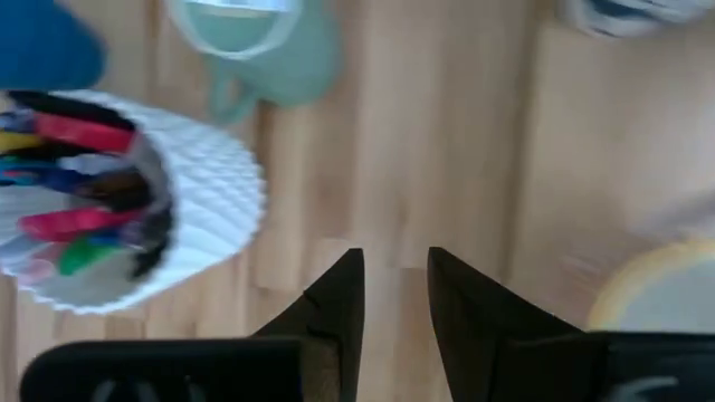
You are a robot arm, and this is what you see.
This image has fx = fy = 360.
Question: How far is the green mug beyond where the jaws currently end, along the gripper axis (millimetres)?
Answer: ~122 millimeters

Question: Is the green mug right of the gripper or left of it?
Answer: left

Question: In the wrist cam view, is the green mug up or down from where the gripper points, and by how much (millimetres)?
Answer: 65 millimeters up

